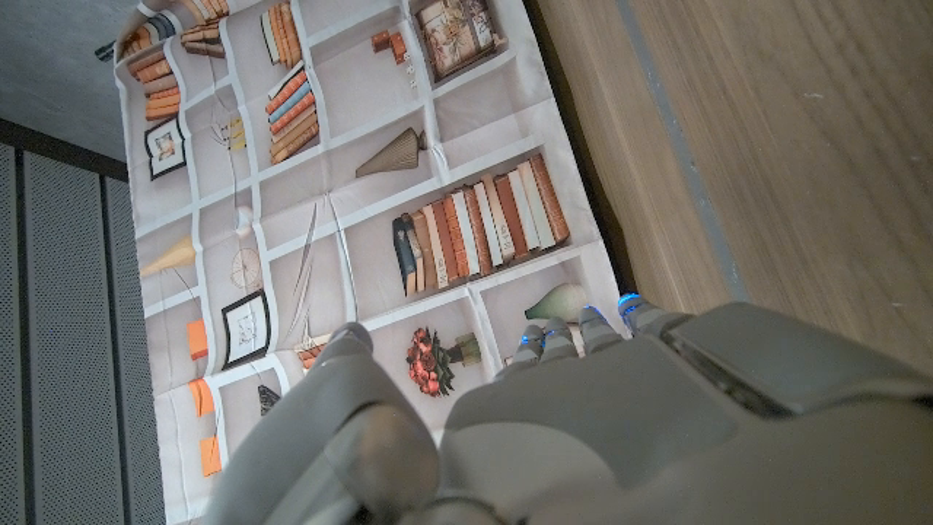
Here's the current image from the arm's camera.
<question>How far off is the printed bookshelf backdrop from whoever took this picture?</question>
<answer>I'd estimate 524 mm.</answer>
